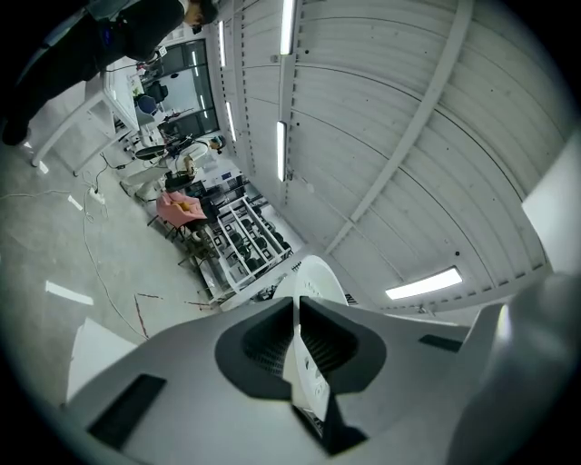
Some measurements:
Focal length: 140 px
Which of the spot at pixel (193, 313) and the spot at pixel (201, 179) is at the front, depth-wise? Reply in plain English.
From the camera's viewpoint, the closer of the spot at pixel (193, 313) and the spot at pixel (201, 179) is the spot at pixel (193, 313).

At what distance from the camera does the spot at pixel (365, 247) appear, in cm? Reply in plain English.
Looking through the camera, the spot at pixel (365, 247) is about 234 centimetres away.

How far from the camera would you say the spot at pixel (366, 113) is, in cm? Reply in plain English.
Looking through the camera, the spot at pixel (366, 113) is about 116 centimetres away.

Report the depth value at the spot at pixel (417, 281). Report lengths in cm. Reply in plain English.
The spot at pixel (417, 281) has a depth from the camera of 128 centimetres.

